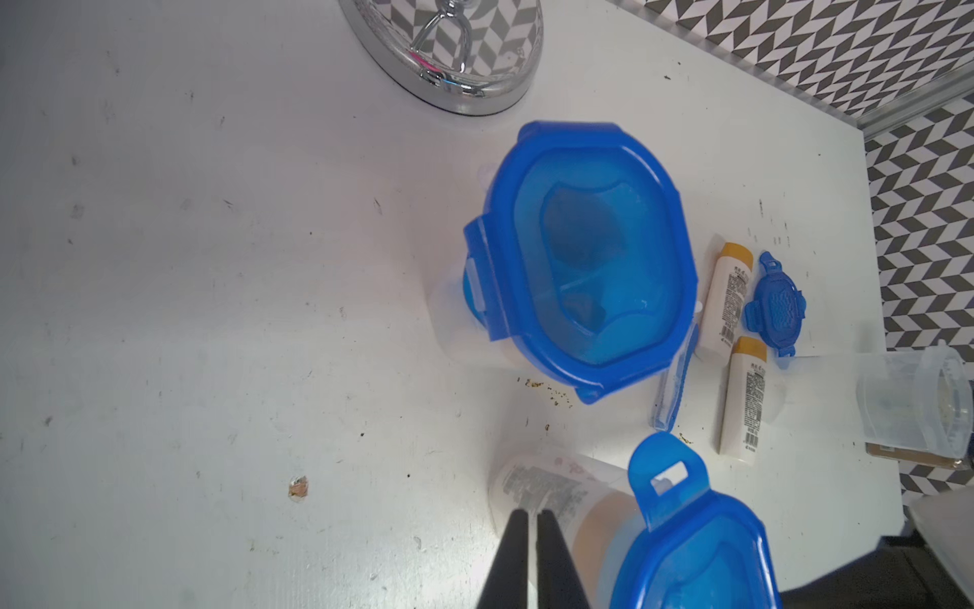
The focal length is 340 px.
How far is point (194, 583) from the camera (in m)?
0.170
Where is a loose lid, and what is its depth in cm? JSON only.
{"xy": [774, 305], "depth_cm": 39.2}
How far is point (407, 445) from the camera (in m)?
0.219
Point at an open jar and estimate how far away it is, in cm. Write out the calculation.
Position in the image: (915, 400)
Endpoints: (867, 441), (883, 352)
Size in pixels = sqrt((883 - 867)^2 + (441 - 352)^2) = 90 px
Physical size: about 7.6 cm
Depth = focal length * physical size / size in pixels = 340 * 7.6 / 90 = 28.7 cm
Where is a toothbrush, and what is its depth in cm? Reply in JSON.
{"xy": [674, 386], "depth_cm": 31.9}
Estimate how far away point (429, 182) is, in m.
0.241
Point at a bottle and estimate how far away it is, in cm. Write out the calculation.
Position in the image: (729, 295)
Endpoints: (711, 356), (740, 245)
Size in pixels = sqrt((740 - 711)^2 + (356 - 245)^2) = 115 px
Physical size: about 11.7 cm
Depth = focal length * physical size / size in pixels = 340 * 11.7 / 115 = 34.6 cm
